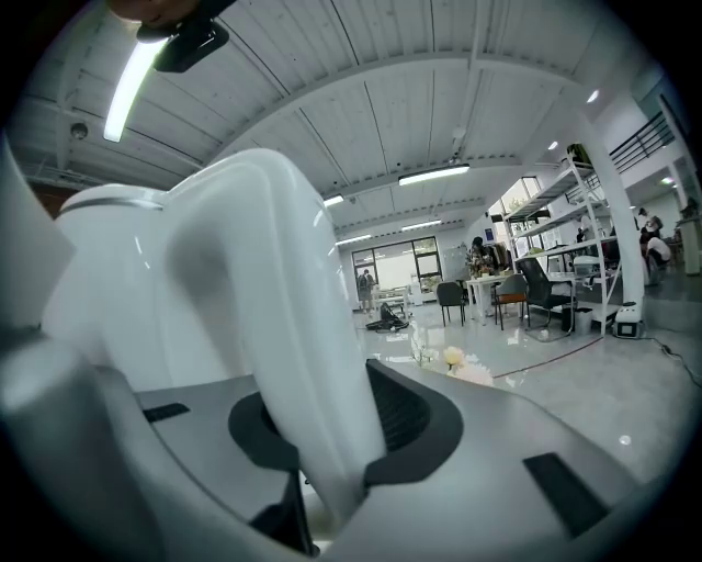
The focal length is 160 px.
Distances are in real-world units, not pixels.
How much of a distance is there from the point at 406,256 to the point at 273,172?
206.83 inches

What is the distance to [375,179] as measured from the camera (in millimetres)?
2777

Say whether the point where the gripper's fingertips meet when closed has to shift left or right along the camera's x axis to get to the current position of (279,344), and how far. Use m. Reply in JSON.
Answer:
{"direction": "left", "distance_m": 0.032}

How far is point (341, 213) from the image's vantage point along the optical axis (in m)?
4.103

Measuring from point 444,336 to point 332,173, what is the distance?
127.78 inches

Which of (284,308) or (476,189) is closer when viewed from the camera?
(284,308)

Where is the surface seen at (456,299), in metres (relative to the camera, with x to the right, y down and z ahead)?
(1.864, 0.379, 2.500)

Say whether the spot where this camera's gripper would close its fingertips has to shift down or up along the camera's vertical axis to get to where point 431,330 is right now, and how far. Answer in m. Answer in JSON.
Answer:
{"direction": "down", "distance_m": 0.905}

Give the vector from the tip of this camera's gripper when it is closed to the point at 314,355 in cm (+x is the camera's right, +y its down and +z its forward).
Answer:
(-1.2, -0.9, -2.0)

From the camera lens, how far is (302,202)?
3.66 inches

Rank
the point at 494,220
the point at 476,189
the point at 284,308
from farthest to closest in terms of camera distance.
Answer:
1. the point at 494,220
2. the point at 476,189
3. the point at 284,308

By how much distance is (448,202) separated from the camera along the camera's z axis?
3942 millimetres

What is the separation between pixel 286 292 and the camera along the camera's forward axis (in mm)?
87

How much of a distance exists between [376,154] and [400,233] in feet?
10.224

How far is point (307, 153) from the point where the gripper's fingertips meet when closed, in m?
2.705

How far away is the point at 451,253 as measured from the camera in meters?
4.670

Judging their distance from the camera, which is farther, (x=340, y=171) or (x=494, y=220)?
(x=494, y=220)

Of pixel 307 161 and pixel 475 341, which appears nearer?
pixel 475 341

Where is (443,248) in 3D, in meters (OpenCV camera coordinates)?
(3.043, -0.900, 4.752)

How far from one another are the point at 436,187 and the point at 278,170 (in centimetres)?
421.5

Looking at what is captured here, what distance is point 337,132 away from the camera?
172.2cm

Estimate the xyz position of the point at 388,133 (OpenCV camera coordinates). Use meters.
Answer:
(0.561, -1.959, 1.790)

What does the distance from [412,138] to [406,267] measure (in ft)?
11.875

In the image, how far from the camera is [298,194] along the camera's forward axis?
0.302ft

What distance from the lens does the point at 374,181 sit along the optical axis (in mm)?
2780

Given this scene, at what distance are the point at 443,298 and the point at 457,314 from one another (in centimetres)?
103.2

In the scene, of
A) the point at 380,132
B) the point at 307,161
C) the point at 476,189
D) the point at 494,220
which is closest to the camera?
the point at 380,132
